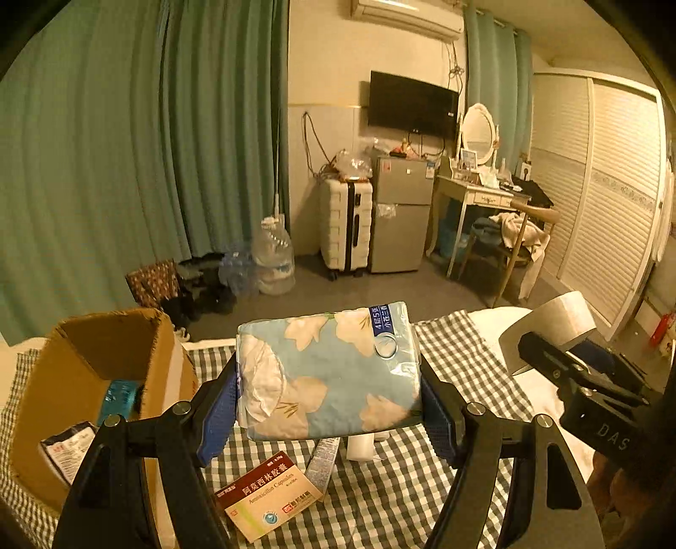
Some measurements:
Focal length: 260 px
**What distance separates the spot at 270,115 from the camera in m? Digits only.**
1.46

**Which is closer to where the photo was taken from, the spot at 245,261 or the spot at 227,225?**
spot at 245,261

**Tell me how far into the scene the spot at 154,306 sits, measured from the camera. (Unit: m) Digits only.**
1.28

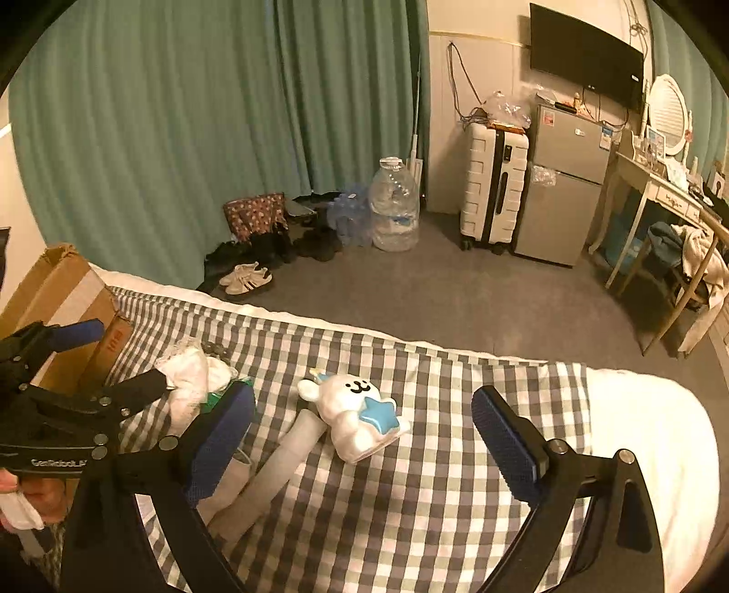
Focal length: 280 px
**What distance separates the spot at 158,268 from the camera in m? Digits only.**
0.94

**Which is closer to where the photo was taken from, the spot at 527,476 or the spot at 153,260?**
spot at 527,476

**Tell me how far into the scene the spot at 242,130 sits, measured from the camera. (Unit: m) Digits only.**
1.23

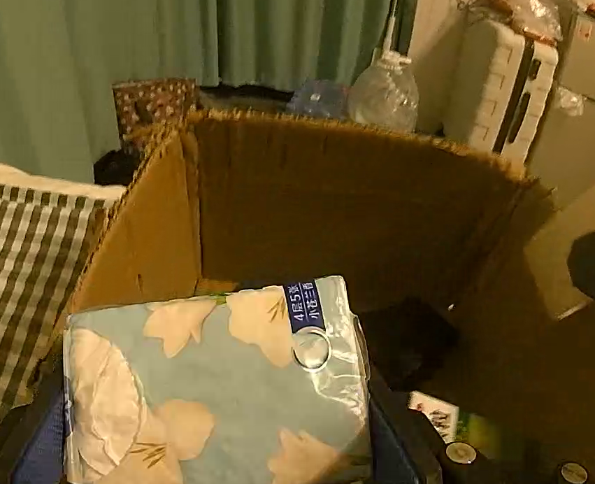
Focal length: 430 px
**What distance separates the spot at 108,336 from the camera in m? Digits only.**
0.09

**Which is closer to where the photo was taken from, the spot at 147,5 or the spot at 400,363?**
spot at 400,363

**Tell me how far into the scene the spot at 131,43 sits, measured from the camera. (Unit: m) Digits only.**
1.27

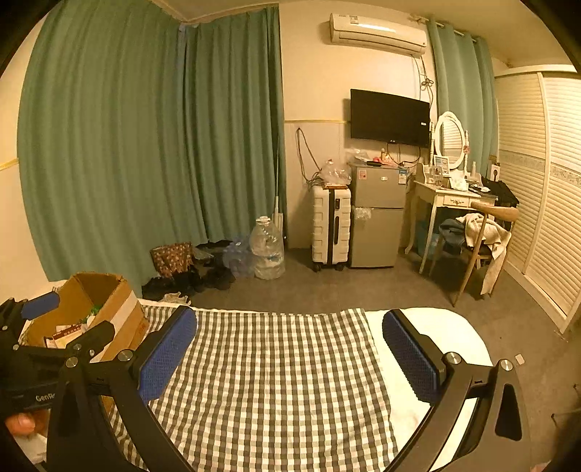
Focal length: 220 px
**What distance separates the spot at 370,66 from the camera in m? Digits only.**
1.35

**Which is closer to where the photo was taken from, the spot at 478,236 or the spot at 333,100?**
spot at 478,236

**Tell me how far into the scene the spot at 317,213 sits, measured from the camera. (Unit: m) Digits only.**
1.54

